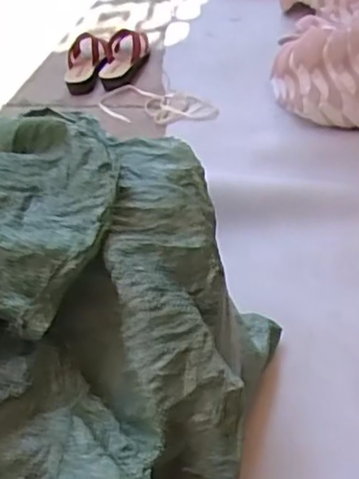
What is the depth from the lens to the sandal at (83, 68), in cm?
144.1
